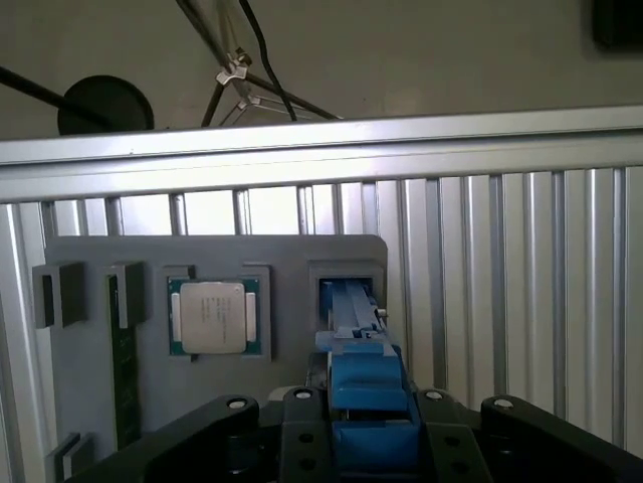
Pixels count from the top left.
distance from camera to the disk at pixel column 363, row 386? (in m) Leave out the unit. 0.103
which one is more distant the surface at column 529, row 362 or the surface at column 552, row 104 surface at column 552, row 104
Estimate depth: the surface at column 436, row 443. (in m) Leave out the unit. 0.082
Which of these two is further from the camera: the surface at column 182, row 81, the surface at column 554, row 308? surface at column 182, row 81
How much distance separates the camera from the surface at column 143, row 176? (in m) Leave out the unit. 0.243
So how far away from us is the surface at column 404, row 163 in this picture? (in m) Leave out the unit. 0.248
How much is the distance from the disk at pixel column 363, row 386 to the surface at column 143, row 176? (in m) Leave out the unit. 0.201
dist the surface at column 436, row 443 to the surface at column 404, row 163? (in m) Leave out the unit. 0.192
